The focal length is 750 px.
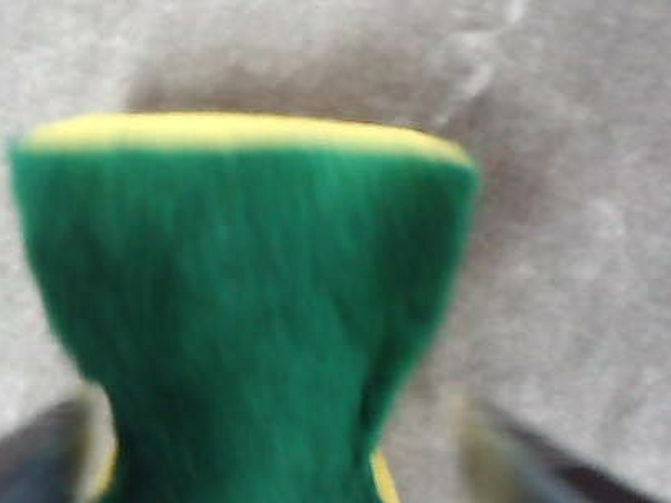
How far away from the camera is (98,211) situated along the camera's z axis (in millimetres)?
102

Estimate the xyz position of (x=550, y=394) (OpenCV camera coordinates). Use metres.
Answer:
(0.040, 0.027, 0.143)

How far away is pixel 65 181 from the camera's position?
0.336 ft

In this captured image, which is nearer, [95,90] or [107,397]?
[107,397]

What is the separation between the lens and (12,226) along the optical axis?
0.140m

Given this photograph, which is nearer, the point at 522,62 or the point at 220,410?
the point at 220,410

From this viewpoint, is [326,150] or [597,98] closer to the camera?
[326,150]

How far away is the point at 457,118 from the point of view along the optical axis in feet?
0.447

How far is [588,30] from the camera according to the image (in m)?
0.134

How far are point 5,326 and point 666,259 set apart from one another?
0.408 ft

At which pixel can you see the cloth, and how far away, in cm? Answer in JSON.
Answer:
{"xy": [244, 366], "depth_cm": 10.4}

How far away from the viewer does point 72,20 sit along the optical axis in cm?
13.5

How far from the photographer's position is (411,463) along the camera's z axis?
14.5cm

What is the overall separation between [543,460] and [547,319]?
0.130ft

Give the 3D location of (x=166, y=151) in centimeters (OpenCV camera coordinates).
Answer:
(-2.3, -1.4, 10.1)

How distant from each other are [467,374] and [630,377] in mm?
29

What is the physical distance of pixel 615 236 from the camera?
5.47 inches

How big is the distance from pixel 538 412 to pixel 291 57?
0.263 feet
